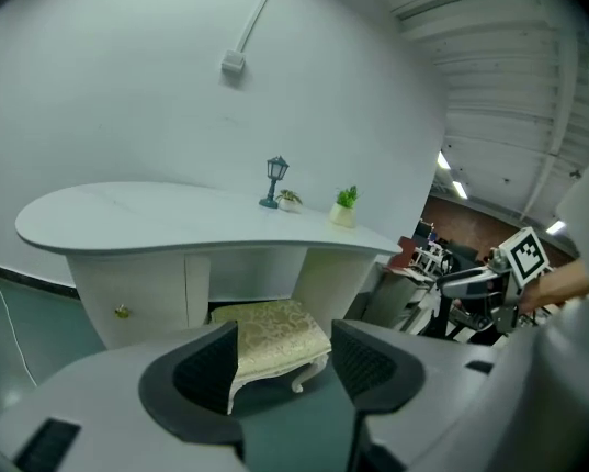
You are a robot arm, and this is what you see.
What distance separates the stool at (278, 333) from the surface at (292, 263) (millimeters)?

629 mm.

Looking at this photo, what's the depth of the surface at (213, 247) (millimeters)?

248 mm.

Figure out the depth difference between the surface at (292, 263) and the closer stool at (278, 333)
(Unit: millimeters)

615 mm.

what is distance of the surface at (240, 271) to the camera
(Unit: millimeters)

968 mm.

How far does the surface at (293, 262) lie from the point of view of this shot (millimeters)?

1107 mm.

